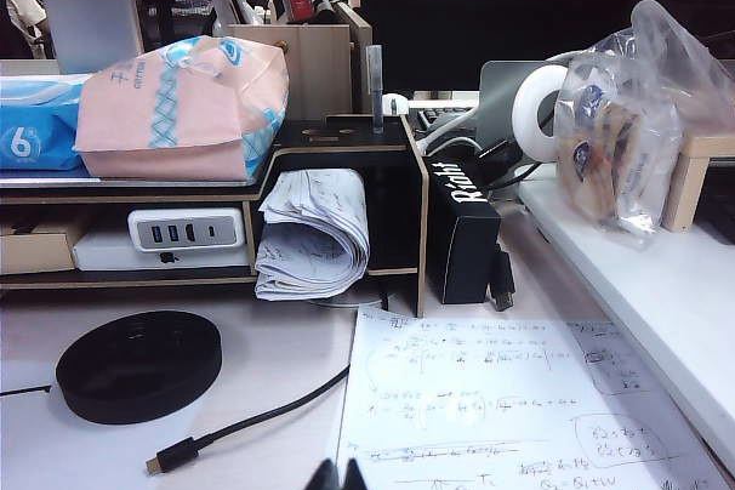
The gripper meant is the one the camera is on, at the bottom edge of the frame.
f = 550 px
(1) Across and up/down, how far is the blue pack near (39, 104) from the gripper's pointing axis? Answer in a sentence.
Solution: It's 9.4 inches to the left and 1.1 inches down.
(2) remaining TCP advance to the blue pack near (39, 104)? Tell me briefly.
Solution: Still 11.9 inches.
